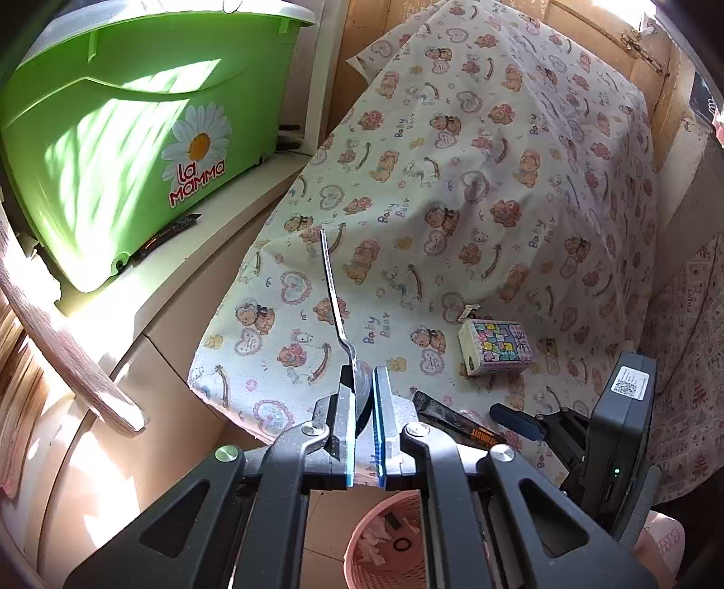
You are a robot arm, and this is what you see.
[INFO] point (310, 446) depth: 0.07 m
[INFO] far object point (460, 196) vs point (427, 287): Point (427, 287)
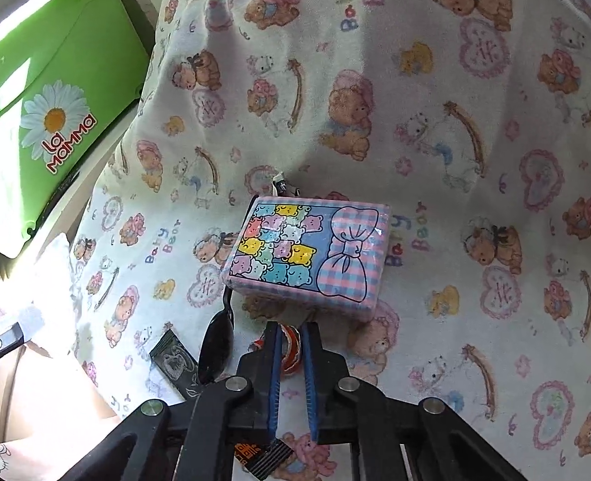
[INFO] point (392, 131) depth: 0.12 m
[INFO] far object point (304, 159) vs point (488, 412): Point (304, 159)
